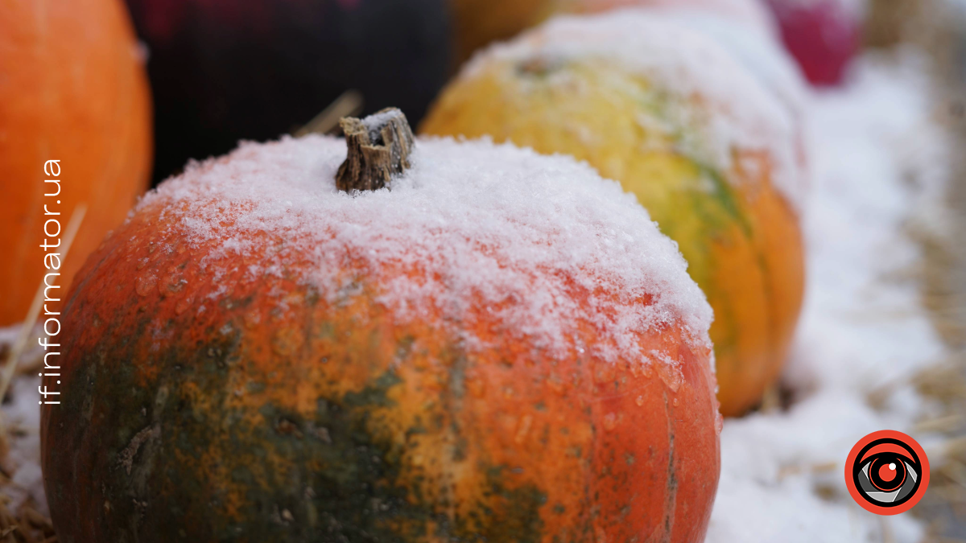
Q: How wide is the pumpkin stem @ column 373, row 150, so I know how far to open the claw? Reply in plain English.
A: Maybe 1.2in.
Q: Along its longest axis, how long is the pumpkin @ column 385, row 356? Reply in plain English.
A: Approximately 9.0in.
Q: Quick one: the yellow and green pumpkin @ column 665, row 159 or the pumpkin stem @ column 373, row 150, which is farther out from the camera? Reply in plain English.
A: The yellow and green pumpkin sits farther back.
